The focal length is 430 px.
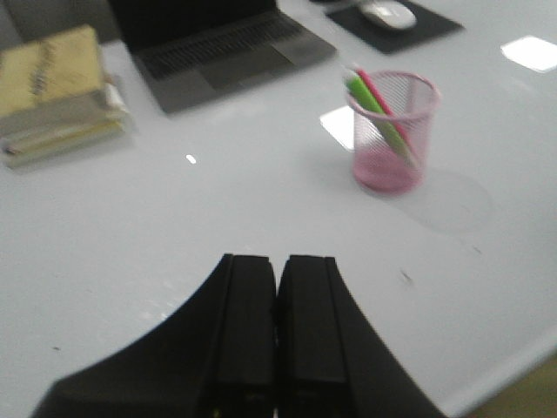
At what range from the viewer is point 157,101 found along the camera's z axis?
2.086ft

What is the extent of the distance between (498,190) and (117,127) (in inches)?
19.04

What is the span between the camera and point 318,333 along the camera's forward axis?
83 mm

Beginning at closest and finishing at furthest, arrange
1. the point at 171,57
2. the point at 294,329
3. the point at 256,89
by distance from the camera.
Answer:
the point at 294,329 < the point at 256,89 < the point at 171,57

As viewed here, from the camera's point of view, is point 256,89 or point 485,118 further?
point 256,89

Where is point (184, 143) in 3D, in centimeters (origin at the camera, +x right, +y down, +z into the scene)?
(-12.6, -6.2, 57.1)

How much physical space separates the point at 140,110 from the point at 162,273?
12.53 inches

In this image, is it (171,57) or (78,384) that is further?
(171,57)

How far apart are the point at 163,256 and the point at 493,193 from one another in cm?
34.6

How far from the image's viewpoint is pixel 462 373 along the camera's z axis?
0.319 meters

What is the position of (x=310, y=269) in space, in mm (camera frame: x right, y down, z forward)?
(8, 20, 108)

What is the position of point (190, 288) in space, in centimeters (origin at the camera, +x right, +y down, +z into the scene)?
(-8.3, 9.2, 40.0)

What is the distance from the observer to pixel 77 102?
1.817 feet

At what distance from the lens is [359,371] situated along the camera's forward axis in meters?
0.074

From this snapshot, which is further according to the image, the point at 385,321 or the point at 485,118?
the point at 485,118

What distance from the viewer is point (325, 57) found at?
700 mm

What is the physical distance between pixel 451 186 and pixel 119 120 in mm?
444

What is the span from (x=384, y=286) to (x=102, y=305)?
0.257 metres

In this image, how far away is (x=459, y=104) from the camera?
57.5cm

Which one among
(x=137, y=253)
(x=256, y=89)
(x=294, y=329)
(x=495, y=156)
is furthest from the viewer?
(x=256, y=89)

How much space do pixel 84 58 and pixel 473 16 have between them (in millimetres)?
645

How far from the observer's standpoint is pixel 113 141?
23.22 inches

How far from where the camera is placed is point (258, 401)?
72 mm
